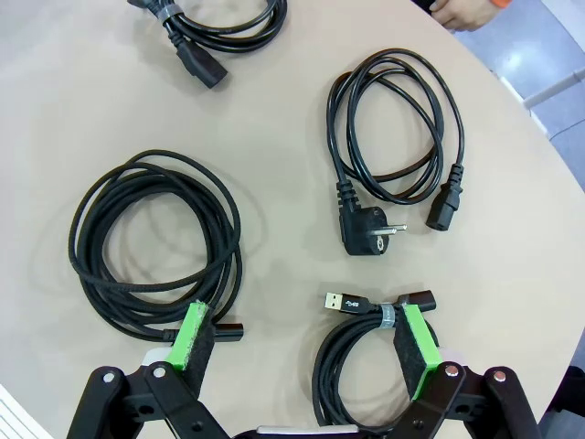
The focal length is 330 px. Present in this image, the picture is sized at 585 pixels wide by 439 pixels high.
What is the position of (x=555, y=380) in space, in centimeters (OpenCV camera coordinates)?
(33.8, 19.7, 29.8)

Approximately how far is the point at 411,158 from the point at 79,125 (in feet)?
0.977

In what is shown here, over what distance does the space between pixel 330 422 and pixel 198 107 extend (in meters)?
0.277

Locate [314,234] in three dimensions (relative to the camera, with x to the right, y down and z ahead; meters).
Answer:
(0.016, 0.005, 0.262)

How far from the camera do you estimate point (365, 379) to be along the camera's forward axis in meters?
0.255

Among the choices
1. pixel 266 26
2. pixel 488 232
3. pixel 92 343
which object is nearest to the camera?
pixel 92 343

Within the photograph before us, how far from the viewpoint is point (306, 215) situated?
0.262 m

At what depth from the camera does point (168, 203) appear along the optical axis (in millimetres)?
243

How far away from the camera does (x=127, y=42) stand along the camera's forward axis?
0.251 metres

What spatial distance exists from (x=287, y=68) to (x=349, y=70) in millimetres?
59

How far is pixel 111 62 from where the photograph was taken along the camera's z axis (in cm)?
24.6

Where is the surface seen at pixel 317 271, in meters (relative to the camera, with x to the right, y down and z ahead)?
(0.018, 0.034, 0.259)

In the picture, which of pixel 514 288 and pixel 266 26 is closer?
pixel 266 26

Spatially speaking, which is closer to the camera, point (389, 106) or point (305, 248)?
point (305, 248)

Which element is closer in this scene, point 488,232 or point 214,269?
point 214,269

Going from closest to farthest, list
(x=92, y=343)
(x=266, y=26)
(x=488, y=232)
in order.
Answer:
(x=92, y=343)
(x=266, y=26)
(x=488, y=232)

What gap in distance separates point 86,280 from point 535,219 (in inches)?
17.24

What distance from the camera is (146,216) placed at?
9.42 inches

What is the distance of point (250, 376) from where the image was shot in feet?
0.785

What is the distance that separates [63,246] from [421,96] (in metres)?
0.354

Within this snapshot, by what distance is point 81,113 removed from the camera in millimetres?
237

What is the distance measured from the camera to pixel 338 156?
0.861 ft

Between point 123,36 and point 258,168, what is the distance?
0.193m
